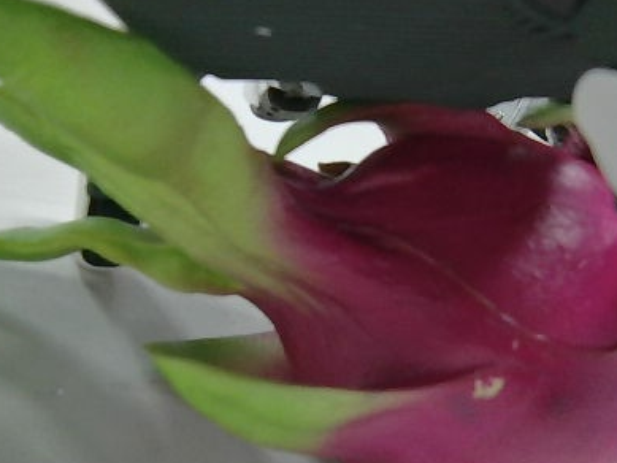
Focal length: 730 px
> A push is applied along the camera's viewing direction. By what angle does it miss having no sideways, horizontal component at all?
approx. 67°
